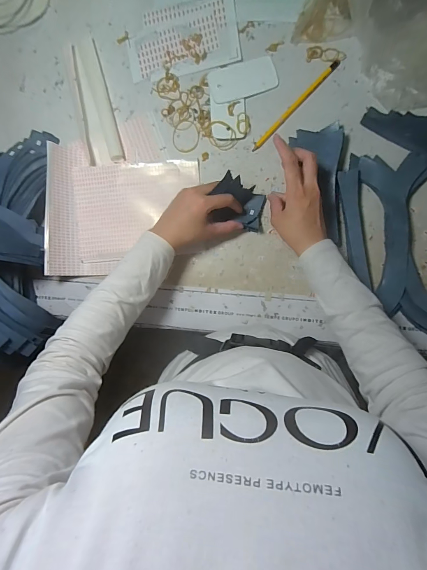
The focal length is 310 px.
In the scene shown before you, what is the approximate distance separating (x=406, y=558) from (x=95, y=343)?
334mm

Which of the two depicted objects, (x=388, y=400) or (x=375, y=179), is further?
(x=375, y=179)

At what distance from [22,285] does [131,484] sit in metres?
0.423

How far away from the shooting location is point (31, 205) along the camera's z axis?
0.470m

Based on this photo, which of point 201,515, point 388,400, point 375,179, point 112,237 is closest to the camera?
point 201,515

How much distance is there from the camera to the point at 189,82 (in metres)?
0.501

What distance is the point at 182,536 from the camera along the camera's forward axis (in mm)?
153

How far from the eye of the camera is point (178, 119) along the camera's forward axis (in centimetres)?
50.3

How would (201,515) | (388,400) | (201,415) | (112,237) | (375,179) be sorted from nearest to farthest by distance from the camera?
(201,515), (201,415), (388,400), (375,179), (112,237)

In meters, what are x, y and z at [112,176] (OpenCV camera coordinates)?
(-0.166, -0.176, 0.512)

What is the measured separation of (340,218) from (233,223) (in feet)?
0.535

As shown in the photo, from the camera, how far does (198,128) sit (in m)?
0.501

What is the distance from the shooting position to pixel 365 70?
1.534 ft

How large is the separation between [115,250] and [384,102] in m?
0.466

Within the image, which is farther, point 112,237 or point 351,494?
point 112,237

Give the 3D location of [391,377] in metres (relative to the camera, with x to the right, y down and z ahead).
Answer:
(0.195, 0.101, 0.350)

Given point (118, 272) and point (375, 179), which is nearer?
point (118, 272)

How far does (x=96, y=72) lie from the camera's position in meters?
0.514

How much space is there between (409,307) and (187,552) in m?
0.436

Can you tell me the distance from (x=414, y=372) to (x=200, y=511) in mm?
284

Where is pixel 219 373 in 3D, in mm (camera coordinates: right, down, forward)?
(5, 90, 318)

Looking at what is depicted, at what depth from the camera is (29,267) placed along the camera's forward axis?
0.508 m

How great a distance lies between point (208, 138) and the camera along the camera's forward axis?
1.640 ft
